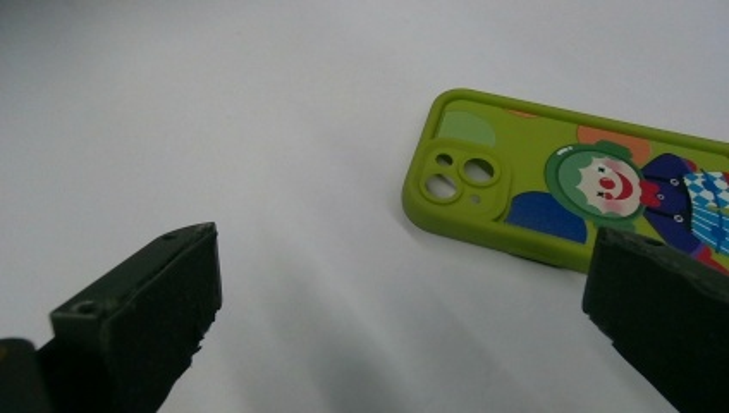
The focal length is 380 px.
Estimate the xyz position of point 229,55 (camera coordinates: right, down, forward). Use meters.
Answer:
(-0.079, -0.088, 0.218)

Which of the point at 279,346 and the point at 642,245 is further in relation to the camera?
the point at 279,346

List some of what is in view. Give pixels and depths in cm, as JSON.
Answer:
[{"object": "green phone case", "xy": [568, 184], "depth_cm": 14.8}]

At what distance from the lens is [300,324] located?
5.20 inches

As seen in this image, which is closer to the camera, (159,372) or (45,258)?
(159,372)

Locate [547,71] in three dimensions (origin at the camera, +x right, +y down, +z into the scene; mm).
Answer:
(99, -73, 201)

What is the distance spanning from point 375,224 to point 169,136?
0.114 meters

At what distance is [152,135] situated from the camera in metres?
0.186

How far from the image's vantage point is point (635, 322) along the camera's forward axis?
0.242 feet

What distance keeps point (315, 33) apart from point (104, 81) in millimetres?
124

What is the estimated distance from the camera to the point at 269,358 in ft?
0.415

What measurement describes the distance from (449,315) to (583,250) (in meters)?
0.053

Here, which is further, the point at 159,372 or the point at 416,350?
the point at 416,350

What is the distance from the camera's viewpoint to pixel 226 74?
8.21 inches

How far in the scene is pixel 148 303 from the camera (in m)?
0.063

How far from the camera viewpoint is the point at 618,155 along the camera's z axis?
0.510ft

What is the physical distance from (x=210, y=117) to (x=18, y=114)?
0.106m

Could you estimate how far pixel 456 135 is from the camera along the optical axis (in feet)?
0.540
